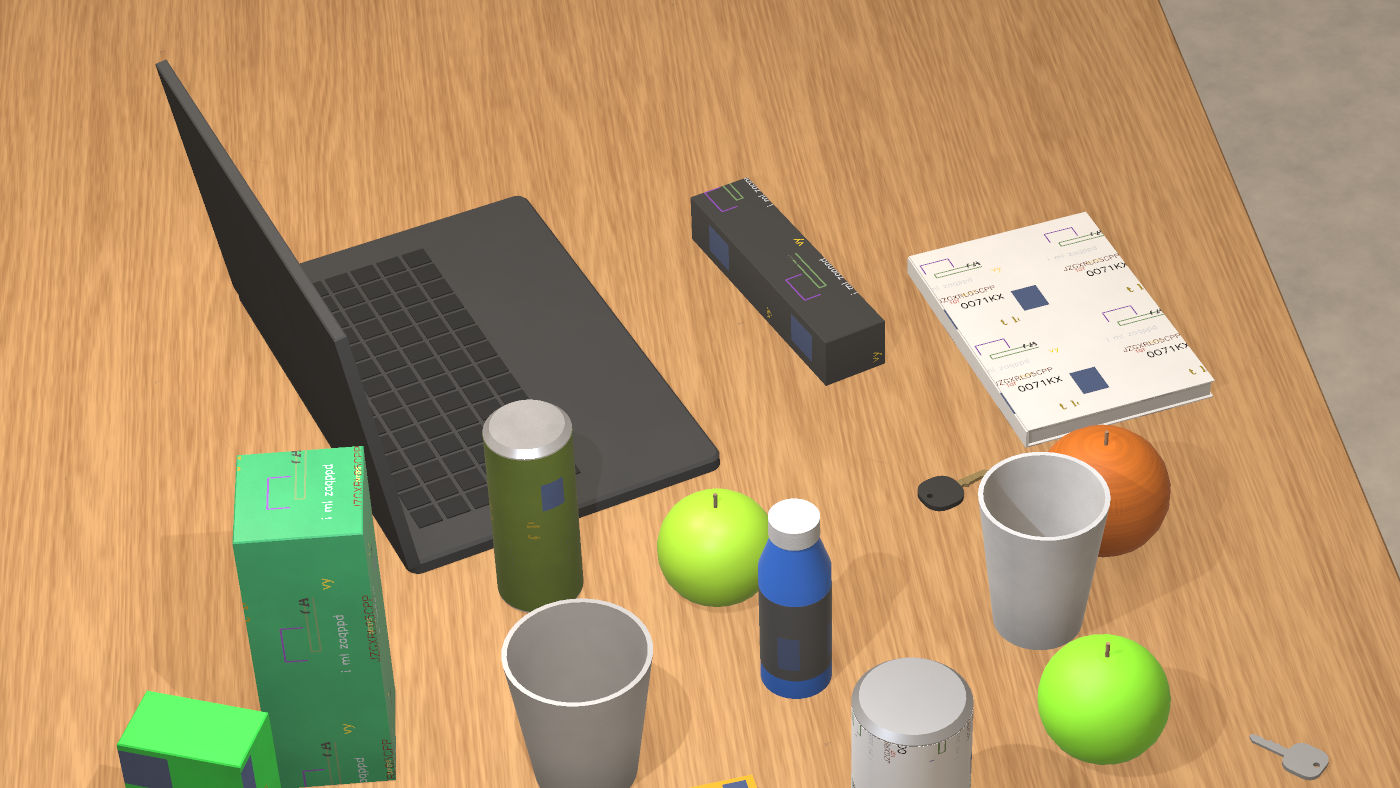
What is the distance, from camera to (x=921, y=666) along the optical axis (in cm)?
174.8

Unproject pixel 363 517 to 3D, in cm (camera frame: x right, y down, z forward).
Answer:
(-18.3, 6.7, 174.6)

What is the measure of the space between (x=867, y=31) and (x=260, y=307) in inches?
22.43

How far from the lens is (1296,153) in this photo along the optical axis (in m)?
3.791

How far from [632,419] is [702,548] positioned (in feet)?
0.604

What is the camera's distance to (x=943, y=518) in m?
2.017

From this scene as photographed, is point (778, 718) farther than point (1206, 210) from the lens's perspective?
No

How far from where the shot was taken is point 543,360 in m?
2.128

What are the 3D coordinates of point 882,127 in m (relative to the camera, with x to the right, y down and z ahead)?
(0.133, -0.194, 2.337)

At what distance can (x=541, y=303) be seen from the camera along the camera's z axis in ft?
7.132

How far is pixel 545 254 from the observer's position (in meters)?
2.215

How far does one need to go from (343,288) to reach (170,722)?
0.498 m

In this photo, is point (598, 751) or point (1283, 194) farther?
point (1283, 194)

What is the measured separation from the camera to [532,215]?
2.249 m

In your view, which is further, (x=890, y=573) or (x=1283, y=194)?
(x=1283, y=194)

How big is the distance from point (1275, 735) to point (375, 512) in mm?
572

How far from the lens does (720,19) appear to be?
2450 mm
